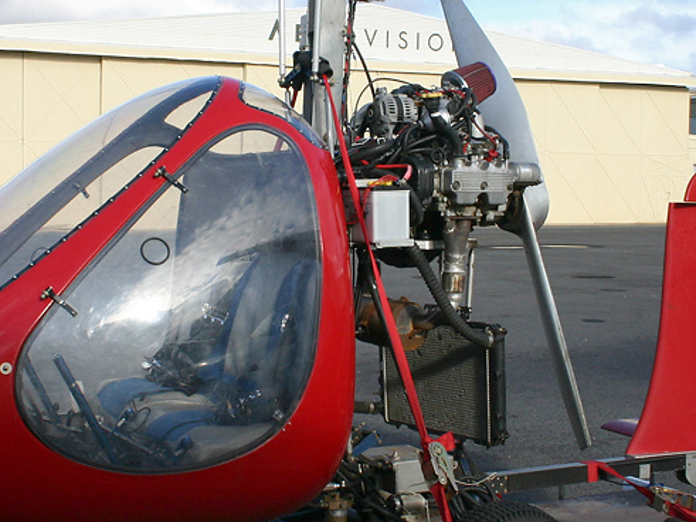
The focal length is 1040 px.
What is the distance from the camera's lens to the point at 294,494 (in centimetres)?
339

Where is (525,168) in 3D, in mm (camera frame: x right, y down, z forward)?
(710, -374, 4154)

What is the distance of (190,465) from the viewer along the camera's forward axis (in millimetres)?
3157

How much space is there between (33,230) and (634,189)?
39826mm

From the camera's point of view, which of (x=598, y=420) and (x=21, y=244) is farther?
(x=598, y=420)

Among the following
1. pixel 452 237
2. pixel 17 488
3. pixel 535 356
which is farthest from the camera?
pixel 535 356

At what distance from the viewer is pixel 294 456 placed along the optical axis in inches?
130

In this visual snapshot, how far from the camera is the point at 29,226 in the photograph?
10.9 feet

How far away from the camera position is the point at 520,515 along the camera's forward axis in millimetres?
3520

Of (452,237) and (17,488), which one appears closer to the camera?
(17,488)

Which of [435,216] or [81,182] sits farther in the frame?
[435,216]

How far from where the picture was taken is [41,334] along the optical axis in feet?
9.84

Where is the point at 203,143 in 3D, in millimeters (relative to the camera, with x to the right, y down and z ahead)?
(-468, -379, 3327)

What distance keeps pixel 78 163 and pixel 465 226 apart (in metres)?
1.48

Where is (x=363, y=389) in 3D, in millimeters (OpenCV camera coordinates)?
(137, 1140, 9312)

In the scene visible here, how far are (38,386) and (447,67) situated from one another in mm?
33737

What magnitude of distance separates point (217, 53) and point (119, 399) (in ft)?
104

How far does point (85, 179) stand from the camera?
340 centimetres

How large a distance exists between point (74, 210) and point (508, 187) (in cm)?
169

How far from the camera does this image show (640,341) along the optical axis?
39.1 ft

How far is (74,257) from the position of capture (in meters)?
3.08

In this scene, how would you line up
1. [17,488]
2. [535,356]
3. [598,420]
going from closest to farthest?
[17,488] < [598,420] < [535,356]

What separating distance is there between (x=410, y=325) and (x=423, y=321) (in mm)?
76
